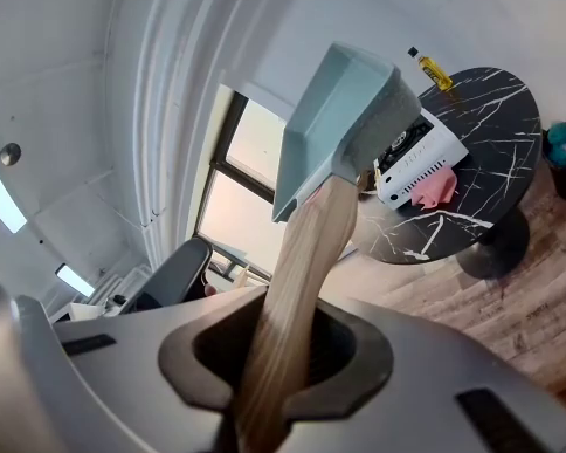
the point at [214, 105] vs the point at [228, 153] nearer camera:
the point at [214, 105]
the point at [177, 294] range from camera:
0.134 meters
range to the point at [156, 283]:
0.127 meters
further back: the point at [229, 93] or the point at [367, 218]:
the point at [229, 93]
